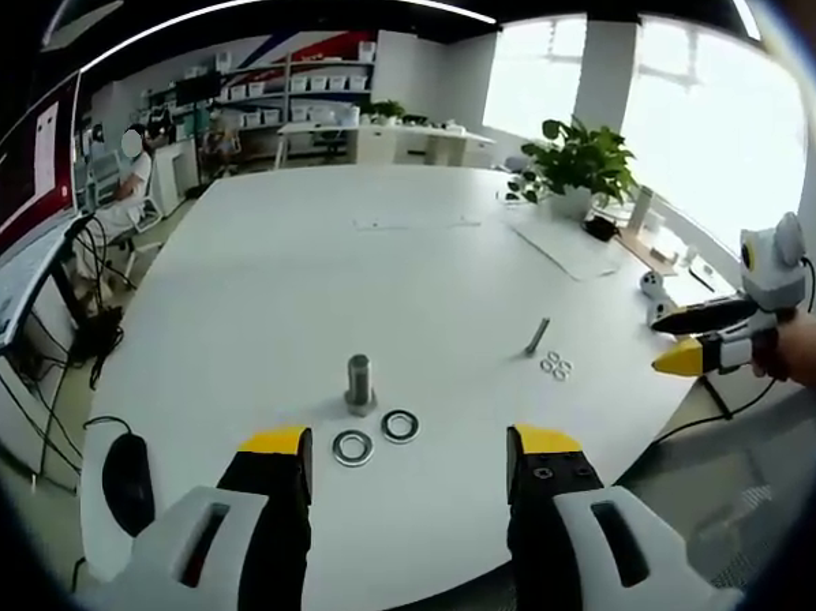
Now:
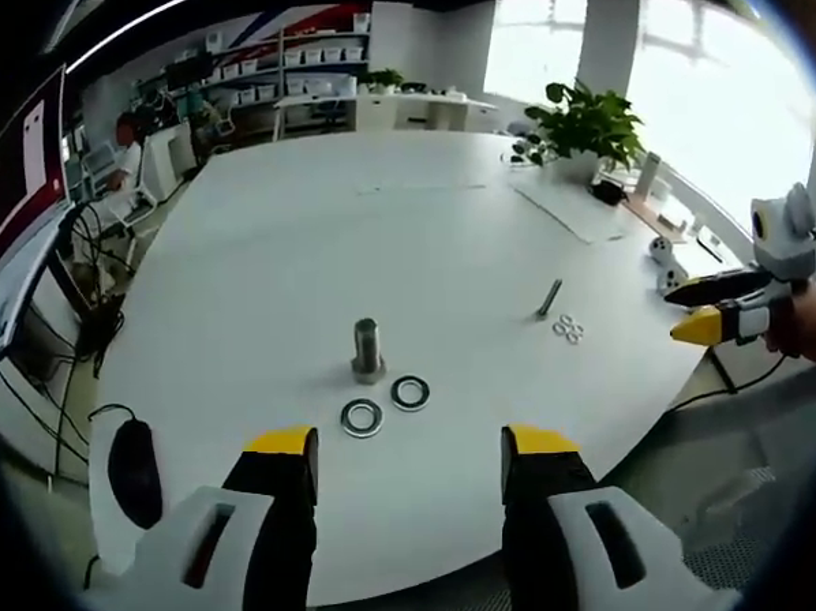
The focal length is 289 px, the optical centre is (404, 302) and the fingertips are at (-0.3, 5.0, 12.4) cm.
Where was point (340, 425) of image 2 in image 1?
[332, 453]
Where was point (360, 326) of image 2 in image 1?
[354, 361]
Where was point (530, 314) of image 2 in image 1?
[518, 352]
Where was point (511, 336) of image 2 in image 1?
[498, 373]
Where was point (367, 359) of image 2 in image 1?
[359, 392]
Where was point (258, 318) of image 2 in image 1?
[254, 347]
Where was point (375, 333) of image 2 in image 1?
[368, 368]
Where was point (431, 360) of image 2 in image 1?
[421, 395]
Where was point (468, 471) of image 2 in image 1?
[462, 497]
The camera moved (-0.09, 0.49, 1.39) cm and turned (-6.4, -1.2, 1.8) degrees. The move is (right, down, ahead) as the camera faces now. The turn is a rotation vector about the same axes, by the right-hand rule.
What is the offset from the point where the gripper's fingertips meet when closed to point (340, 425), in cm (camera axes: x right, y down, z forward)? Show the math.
Match in image 1: (332, 453)
Lens distortion: too large to triangulate
Depth by eye ≈ 22.8 cm
Right of the camera ≈ -5.5 cm
Down from the camera ≈ 10.6 cm
From the fingertips = (right, down, depth) - fingertips = (-5.5, 10.6, 22.8) - (-0.3, 5.0, 12.4) = (-5.2, 5.6, 10.4) cm
Between the fingers? no
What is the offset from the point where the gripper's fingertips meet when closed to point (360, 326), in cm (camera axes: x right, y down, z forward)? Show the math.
Match in image 1: (354, 361)
Lens distortion: small
With the camera's turn undone = (354, 361) rotated by (6.4, 1.2, -1.8) degrees = (362, 329)
Parallax in y = 329 - 326 = 3 px, too small to triangulate
Depth by eye ≈ 22.1 cm
Right of the camera = (x - centre x) * depth / focal length = (360 - 404) * 22.1 / 289 = -3.4 cm
Down from the camera = (y - centre y) * depth / focal length = (326 - 302) * 22.1 / 289 = 1.8 cm
From the fingertips = (right, down, depth) - fingertips = (-3.4, 1.8, 22.1) - (-0.3, 5.0, 12.4) = (-3.1, -3.2, 9.7) cm
Between the fingers? no
